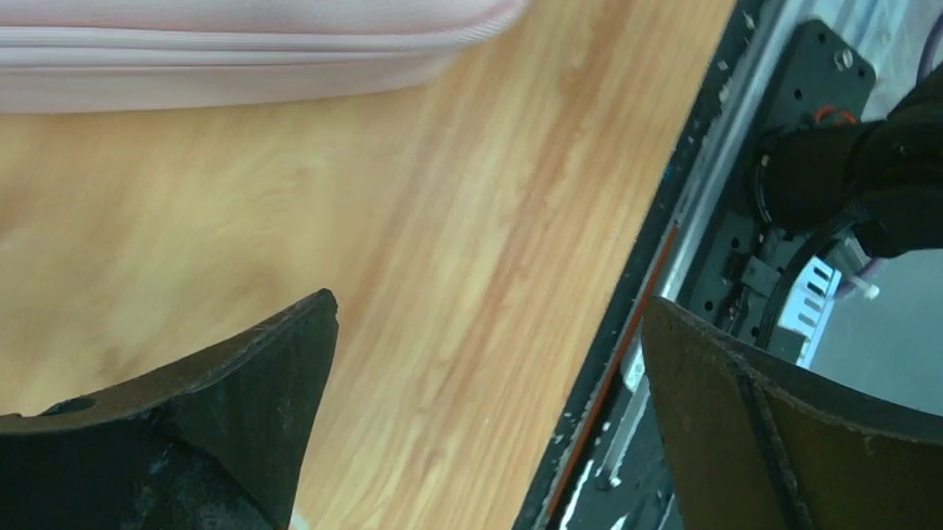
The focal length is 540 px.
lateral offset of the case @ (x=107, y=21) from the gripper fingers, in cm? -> About 9.0 centimetres left.
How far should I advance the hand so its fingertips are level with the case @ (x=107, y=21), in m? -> Looks like 0.040 metres.
